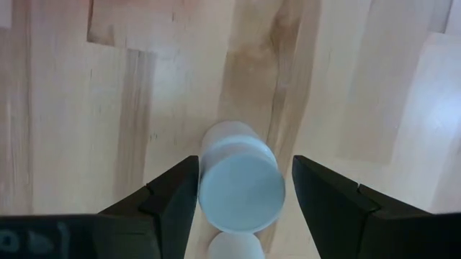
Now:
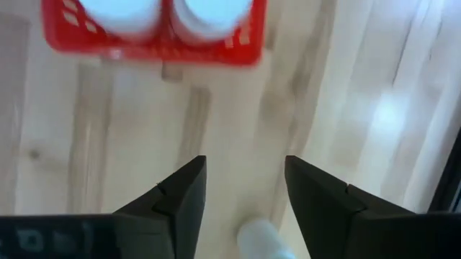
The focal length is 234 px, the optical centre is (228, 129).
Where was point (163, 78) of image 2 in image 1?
[89, 40]
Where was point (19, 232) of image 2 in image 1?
on the gripper
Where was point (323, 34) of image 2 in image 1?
out of view
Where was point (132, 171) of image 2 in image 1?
[64, 160]
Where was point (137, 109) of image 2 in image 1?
[61, 81]
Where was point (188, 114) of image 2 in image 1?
[126, 85]
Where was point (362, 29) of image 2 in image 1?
out of view
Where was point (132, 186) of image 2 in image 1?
[67, 179]
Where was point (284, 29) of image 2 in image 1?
out of view
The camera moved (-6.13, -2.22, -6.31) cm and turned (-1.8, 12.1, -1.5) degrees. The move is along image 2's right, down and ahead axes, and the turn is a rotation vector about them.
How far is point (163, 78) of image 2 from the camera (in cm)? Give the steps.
In image 1: (89, 40)
Lens distortion: small
With the camera's turn undone = (89, 40) rotated by (1.8, -12.1, 1.5) degrees = (12, 10)
Shift in x = 12 − 163 = -151 px
Pixels from centre = 12 − 228 = -216 px
Depth = (focal length × move right − pixels from centre × move ahead) ÷ shift = (234 × (-6.13) − (-216) × (-6.31)) ÷ (-151) = (-1434.42 − 1362.96) ÷ (-151) = -2797.38 ÷ (-151) = 18.5 cm
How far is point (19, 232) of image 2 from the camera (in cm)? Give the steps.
In image 1: it moves with the camera, so can't triangulate
Estimated depth ≈ 3.3 cm
